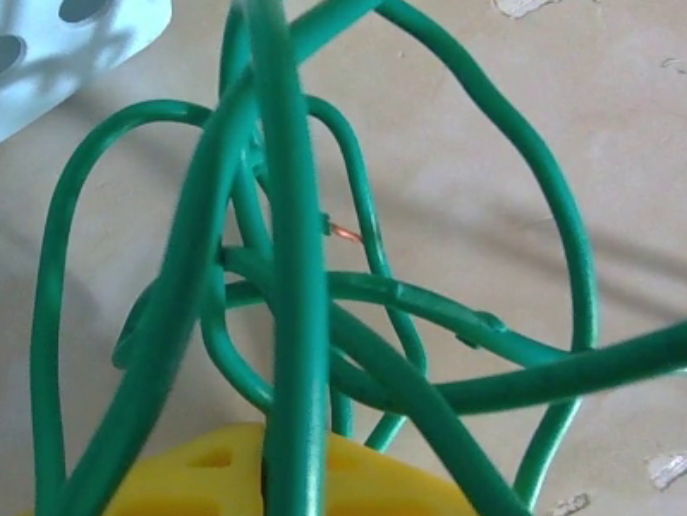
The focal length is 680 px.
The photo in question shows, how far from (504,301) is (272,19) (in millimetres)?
68

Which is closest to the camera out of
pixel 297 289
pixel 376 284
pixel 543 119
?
pixel 297 289

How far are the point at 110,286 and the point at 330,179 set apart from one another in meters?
0.04

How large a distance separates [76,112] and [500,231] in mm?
73

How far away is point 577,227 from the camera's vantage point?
0.11 metres

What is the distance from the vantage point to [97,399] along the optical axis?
0.10 m

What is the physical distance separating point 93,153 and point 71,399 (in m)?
0.04

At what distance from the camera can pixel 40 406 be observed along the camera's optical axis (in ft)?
0.31

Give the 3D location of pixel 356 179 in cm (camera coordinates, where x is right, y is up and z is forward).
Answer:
(0.2, 1.3, 11.0)

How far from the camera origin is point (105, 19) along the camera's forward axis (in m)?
0.10

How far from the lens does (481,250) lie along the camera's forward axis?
111 millimetres

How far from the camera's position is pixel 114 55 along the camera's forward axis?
0.10 meters

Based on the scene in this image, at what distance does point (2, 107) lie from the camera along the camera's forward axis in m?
0.10

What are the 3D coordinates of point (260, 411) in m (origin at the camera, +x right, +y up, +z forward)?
(-0.012, -0.023, 0.100)

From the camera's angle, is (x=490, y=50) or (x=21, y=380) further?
(x=490, y=50)

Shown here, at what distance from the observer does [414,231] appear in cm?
11.1

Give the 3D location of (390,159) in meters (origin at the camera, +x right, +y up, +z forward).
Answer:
(0.008, 0.017, 0.114)

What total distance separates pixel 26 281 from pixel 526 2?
0.328 ft

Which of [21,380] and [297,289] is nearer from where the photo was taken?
[297,289]

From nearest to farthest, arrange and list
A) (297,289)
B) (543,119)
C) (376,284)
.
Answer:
(297,289), (376,284), (543,119)

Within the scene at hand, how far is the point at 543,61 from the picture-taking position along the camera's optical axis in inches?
4.81
